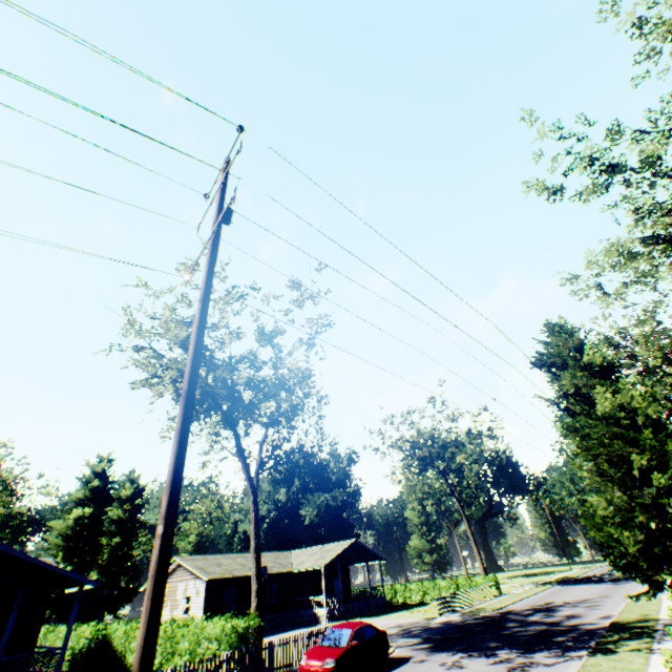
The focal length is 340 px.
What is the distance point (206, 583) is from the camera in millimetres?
29969

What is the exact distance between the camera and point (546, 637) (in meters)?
16.5

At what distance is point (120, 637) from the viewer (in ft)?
68.0

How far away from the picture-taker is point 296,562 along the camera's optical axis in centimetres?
3791

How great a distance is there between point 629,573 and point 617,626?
2.49 meters

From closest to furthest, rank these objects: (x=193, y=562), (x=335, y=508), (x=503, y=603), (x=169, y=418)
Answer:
1. (x=169, y=418)
2. (x=503, y=603)
3. (x=193, y=562)
4. (x=335, y=508)

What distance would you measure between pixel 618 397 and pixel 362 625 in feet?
58.4

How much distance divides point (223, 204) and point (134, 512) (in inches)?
2847

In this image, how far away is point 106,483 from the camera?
2168 inches

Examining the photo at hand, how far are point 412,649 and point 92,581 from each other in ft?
56.2

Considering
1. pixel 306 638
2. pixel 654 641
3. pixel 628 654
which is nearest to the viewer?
pixel 628 654

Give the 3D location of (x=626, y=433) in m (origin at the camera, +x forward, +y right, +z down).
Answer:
(17.53, 15.15, 5.07)

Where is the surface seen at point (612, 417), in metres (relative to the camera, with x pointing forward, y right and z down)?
(18.19, 14.98, 4.40)

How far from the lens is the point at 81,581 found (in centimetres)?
1752

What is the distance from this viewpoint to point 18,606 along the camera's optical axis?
15.9 meters

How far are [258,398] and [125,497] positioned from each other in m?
55.8

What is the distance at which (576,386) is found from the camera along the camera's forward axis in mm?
20500

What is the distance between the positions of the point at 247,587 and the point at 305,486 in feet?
99.3

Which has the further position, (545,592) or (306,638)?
(545,592)

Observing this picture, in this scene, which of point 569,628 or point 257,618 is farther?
point 569,628

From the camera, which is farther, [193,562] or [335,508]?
[335,508]

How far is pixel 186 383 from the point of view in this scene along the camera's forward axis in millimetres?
4586

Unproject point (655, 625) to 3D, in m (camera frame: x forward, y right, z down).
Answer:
(15.85, 15.08, 13.65)
